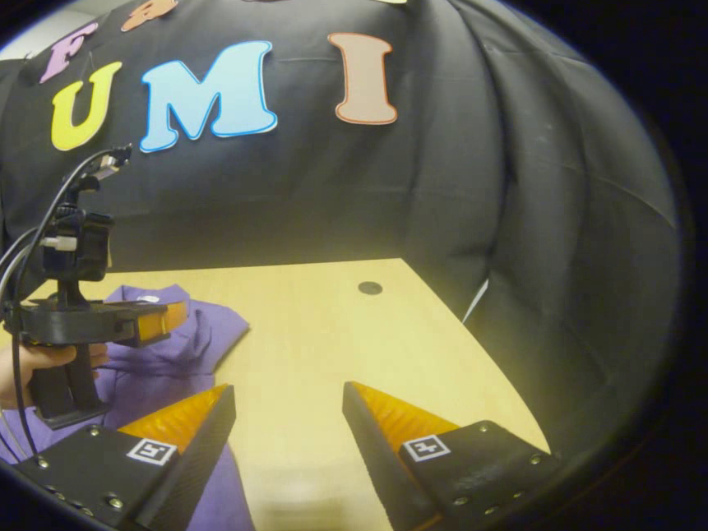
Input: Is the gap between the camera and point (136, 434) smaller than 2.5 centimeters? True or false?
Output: false
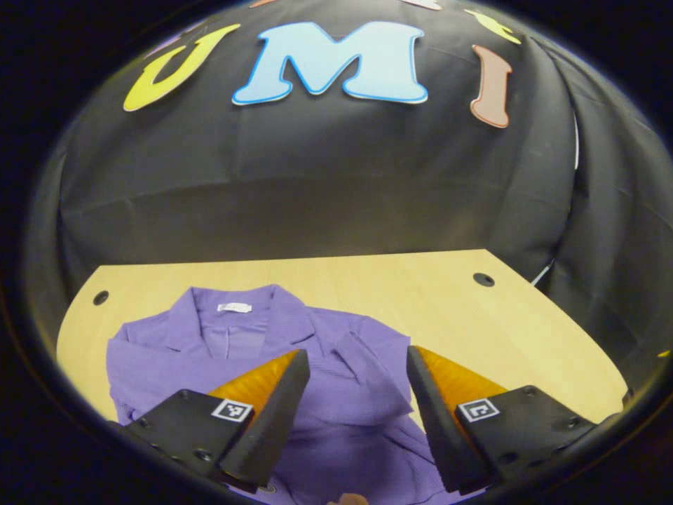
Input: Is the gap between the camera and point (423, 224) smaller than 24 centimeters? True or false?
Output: false
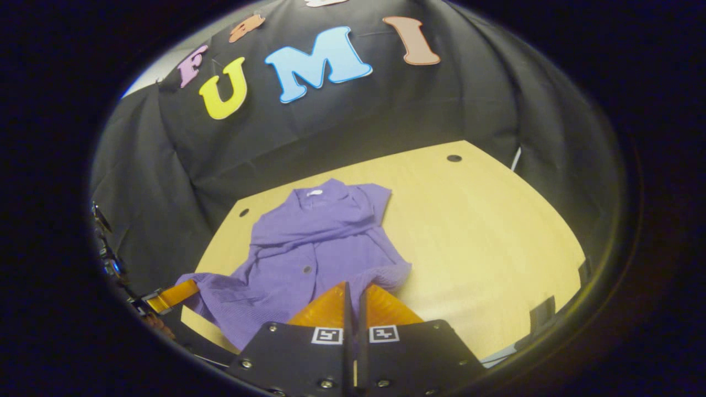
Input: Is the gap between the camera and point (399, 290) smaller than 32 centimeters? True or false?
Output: true
